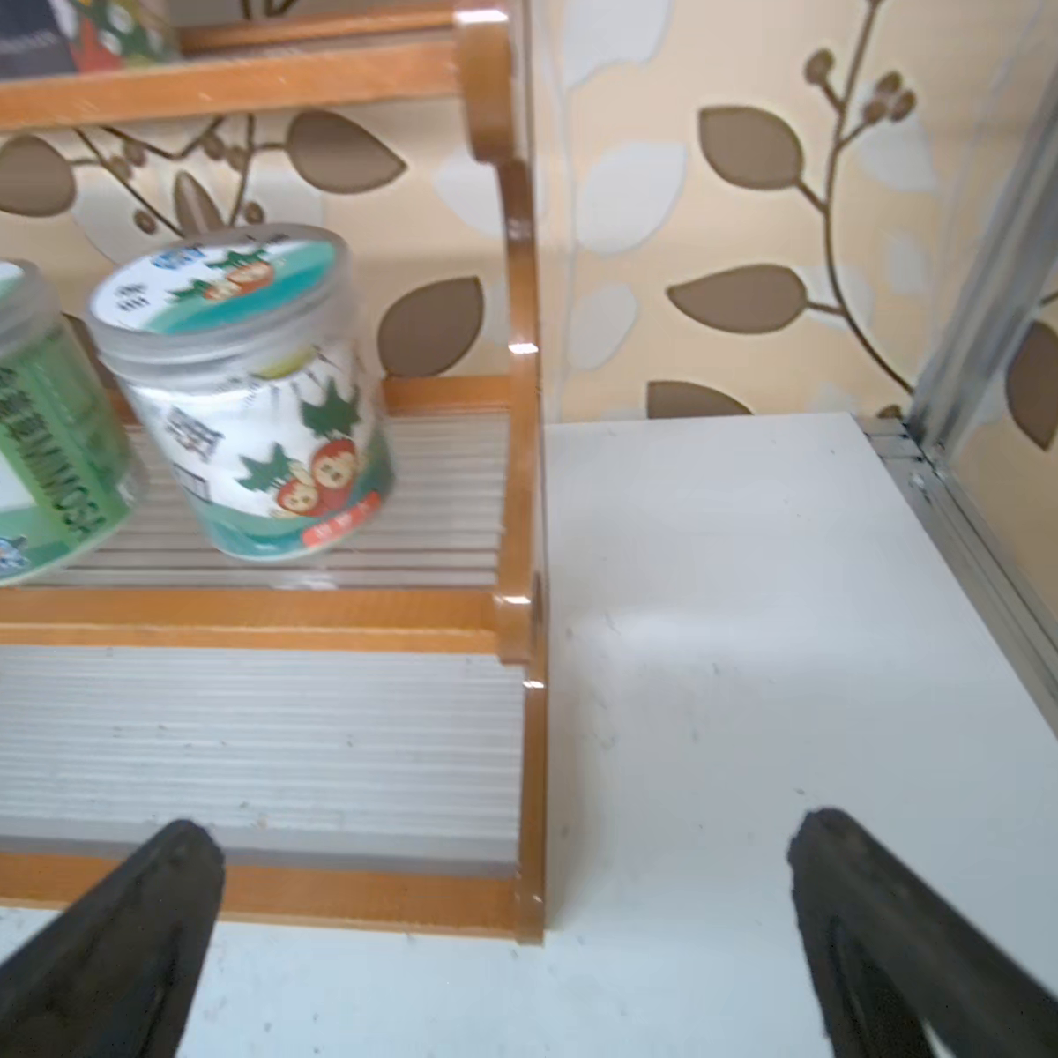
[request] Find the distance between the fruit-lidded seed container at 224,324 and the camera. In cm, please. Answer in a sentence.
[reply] Looking through the camera, the fruit-lidded seed container at 224,324 is about 16.8 cm away.
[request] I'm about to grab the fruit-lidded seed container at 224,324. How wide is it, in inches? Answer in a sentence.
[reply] Measured across, the fruit-lidded seed container at 224,324 comes to 2.9 in.
